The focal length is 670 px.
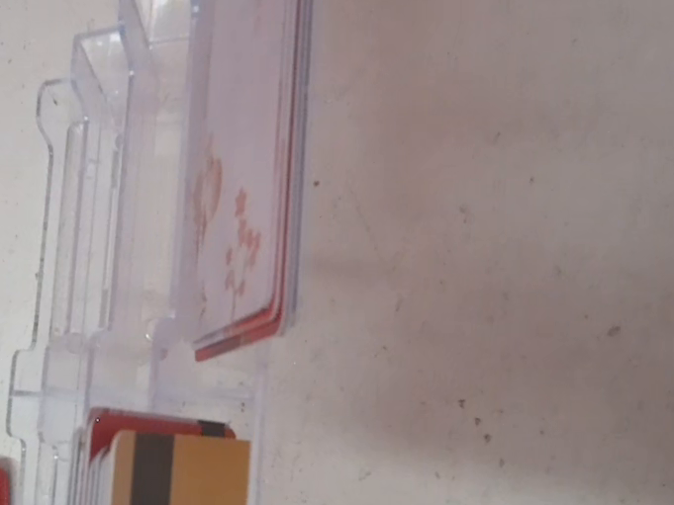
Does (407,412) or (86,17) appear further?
(86,17)

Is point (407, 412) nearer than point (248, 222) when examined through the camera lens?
No

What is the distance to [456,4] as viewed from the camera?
23.9 cm

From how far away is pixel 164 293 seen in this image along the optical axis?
22.4cm

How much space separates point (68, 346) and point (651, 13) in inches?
7.94

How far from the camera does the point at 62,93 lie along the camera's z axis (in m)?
0.249

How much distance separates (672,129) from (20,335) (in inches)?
8.34

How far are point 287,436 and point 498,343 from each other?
0.218 feet

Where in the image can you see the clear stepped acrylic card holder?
(62, 199)

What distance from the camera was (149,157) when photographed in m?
0.237

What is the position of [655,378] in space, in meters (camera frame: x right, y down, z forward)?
(0.082, 0.034, 0.206)

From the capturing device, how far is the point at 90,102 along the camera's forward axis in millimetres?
246

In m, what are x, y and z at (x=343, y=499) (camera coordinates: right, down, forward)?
(0.001, 0.071, 0.203)

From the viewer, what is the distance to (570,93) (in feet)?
0.750

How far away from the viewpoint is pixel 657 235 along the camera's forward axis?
216 mm

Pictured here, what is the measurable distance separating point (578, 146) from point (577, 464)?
0.086 m

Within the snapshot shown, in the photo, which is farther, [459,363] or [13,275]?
[13,275]

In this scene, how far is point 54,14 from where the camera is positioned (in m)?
0.258
